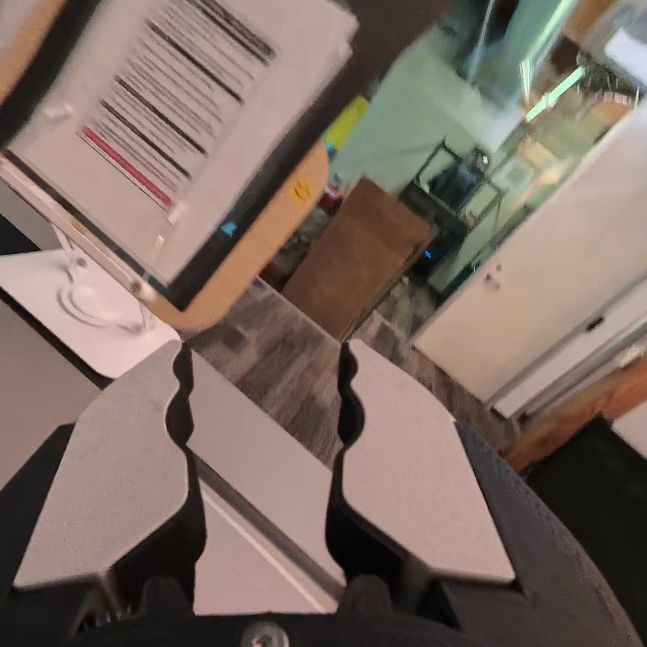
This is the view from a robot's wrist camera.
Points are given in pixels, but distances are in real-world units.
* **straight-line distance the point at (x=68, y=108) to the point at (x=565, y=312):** 410.9 cm
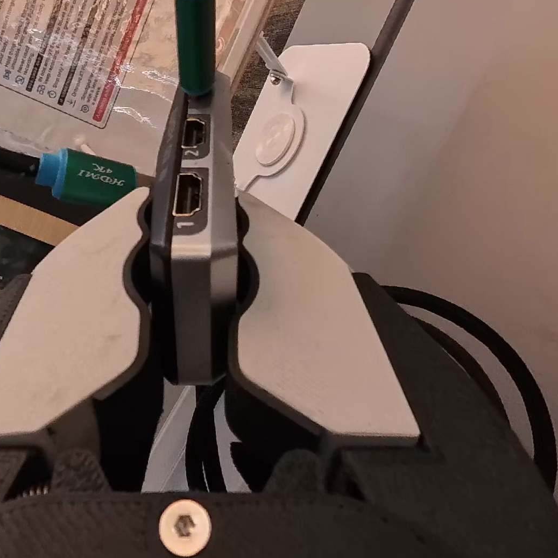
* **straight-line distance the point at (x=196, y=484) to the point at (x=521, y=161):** 27.5 cm
